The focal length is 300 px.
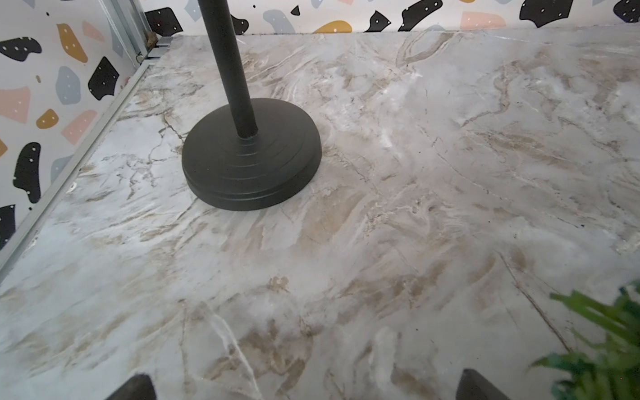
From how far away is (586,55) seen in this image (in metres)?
0.33

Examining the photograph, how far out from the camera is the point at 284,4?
38.7 centimetres

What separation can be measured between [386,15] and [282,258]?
337mm

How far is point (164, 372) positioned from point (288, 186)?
13.0cm

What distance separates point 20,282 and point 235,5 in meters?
0.35

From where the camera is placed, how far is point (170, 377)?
154 mm

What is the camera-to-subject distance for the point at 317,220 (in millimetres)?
213

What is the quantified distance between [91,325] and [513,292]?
0.25 meters

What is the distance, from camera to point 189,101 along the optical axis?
0.31 meters

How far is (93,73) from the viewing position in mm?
377

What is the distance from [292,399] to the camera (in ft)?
0.48

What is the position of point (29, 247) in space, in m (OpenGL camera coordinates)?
(-0.211, -0.032, -0.210)

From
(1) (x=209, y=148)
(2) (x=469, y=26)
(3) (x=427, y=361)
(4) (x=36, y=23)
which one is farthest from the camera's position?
(2) (x=469, y=26)

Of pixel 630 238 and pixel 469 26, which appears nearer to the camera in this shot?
pixel 630 238

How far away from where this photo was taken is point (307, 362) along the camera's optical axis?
15.7 centimetres

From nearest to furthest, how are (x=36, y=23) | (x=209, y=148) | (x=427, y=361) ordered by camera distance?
(x=427, y=361), (x=209, y=148), (x=36, y=23)

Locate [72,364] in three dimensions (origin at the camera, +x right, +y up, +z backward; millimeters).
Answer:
(-139, -86, -159)

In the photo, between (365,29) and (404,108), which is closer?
(404,108)

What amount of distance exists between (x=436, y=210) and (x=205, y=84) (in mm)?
266

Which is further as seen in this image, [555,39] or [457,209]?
[555,39]

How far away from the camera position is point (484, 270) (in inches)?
7.34

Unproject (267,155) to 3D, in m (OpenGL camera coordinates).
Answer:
(-0.040, 0.031, -0.229)

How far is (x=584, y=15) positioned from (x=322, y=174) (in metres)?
0.40
